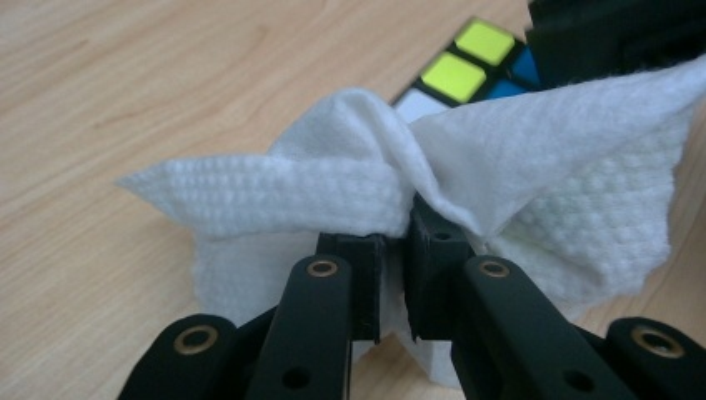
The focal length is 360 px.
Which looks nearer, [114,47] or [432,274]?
[432,274]

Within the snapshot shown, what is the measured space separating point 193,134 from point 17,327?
9.4 cm

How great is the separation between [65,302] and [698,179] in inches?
10.03

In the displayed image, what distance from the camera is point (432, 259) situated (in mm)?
62

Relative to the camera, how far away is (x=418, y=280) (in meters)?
0.065

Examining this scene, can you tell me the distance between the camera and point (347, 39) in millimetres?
191

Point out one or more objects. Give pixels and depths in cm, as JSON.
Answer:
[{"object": "white wipe", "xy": [465, 167], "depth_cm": 6.5}]

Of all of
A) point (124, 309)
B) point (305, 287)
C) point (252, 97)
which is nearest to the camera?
point (305, 287)

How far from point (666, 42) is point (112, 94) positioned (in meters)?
0.207

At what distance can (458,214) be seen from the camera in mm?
68

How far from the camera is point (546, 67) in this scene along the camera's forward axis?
0.288ft

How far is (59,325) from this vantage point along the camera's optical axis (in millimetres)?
125

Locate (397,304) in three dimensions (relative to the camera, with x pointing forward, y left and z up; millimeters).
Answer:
(81, -10, -23)

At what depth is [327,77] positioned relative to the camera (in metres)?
0.179

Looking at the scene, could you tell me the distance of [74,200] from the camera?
147mm

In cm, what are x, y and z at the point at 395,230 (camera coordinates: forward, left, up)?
(6.8, -0.8, -0.6)

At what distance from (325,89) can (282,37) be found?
44 mm

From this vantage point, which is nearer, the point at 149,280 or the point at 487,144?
the point at 487,144
